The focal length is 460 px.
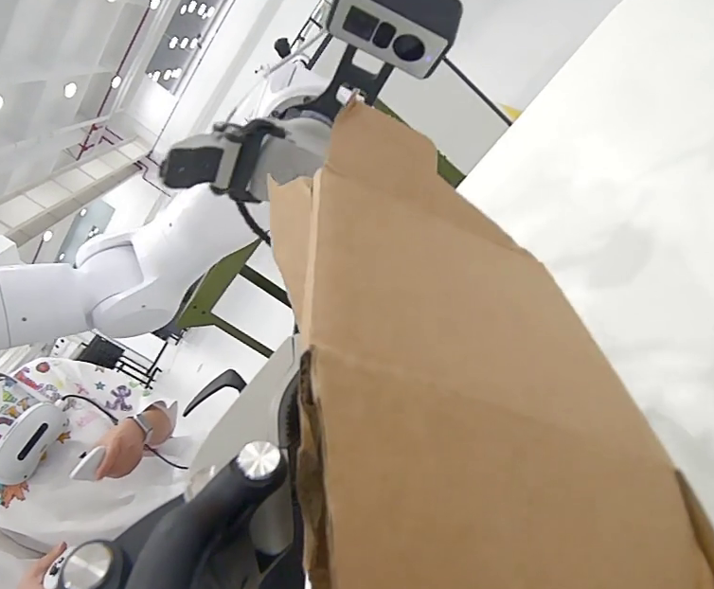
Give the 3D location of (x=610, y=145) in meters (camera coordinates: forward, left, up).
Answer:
(0.376, -0.205, 0.122)

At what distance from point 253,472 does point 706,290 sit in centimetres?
28.6

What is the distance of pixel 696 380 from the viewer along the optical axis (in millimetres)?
236

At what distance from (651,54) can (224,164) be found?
378 mm

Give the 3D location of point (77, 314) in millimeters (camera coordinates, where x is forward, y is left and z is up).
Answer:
(470, 305, -20)

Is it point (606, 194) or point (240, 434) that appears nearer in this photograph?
point (240, 434)

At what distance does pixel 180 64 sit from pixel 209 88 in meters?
0.581

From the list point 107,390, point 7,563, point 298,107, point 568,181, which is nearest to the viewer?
point 298,107

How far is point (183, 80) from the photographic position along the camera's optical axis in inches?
229.52

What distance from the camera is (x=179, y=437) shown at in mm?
904

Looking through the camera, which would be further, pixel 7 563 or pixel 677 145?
pixel 7 563

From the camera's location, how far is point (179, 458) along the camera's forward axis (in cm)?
85.4

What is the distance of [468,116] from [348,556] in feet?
4.279

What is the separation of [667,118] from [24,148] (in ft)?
22.573

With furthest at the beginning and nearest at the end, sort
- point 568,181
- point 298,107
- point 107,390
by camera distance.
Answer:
point 107,390 > point 568,181 > point 298,107

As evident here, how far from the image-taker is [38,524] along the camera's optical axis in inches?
27.40

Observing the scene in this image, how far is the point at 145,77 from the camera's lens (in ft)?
19.822

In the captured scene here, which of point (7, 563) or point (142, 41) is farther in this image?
point (142, 41)

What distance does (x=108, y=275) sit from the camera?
1.547 ft

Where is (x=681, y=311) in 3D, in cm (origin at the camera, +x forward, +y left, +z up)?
(26.5, -19.0, -0.9)

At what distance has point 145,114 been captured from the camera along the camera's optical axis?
606.7 centimetres

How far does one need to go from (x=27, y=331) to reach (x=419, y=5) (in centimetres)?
47.3

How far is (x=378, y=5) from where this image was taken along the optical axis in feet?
0.791
